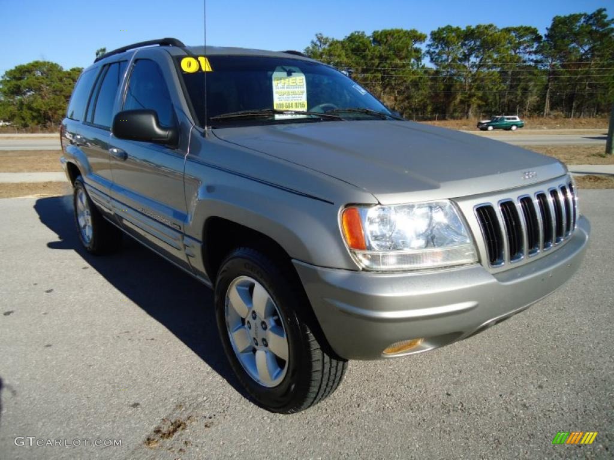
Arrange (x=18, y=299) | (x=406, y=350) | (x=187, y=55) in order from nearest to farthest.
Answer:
(x=406, y=350) < (x=187, y=55) < (x=18, y=299)

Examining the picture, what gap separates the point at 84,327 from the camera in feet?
10.6

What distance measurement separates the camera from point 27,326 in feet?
10.7

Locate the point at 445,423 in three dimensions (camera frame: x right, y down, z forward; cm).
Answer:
(68, 95, 217)

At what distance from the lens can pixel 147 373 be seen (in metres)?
2.63

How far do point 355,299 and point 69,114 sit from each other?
4700 millimetres

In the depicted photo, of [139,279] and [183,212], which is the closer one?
[183,212]

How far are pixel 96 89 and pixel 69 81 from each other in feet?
162

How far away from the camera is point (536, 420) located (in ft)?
7.12

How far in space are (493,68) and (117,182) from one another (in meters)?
62.2

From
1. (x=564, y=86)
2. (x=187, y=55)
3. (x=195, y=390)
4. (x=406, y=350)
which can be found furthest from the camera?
(x=564, y=86)

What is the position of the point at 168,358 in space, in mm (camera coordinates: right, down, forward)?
(-872, 812, 2793)

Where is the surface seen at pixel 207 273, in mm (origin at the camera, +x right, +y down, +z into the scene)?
(-598, 260, 2648)

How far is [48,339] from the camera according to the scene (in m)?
3.06

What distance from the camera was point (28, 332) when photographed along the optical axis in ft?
10.3

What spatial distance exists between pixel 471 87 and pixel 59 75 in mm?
47375

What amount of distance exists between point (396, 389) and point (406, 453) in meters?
0.49

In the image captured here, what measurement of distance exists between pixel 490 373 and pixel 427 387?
1.35 feet

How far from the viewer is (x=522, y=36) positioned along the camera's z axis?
61.2 meters

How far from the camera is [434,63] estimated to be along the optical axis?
57094 millimetres

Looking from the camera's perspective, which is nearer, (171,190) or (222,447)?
(222,447)

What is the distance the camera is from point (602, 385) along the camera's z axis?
242 cm

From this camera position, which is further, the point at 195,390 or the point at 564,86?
the point at 564,86
